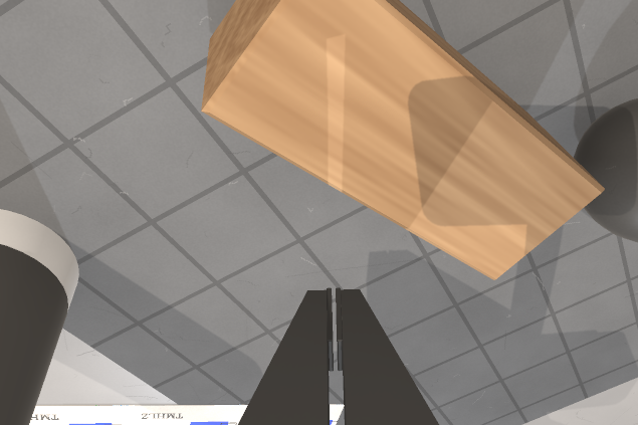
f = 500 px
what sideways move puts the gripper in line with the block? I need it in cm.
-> 1 centimetre right
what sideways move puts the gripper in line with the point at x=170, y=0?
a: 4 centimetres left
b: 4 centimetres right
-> a
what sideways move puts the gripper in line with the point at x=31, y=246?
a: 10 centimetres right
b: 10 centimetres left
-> b
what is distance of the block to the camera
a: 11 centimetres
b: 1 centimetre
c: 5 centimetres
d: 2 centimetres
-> a
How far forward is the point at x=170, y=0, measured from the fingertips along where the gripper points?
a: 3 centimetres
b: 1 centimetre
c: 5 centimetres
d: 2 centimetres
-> c
